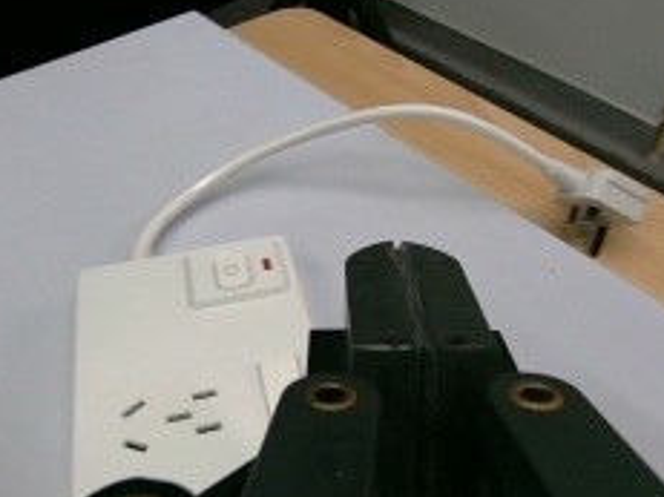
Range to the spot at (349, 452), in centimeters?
6.3 cm.
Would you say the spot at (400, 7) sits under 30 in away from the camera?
Nope.
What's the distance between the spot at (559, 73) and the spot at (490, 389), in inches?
59.7 in.
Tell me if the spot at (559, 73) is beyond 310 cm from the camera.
Nope.
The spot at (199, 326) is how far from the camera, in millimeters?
229 mm.
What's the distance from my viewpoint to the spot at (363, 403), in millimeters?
71 mm.
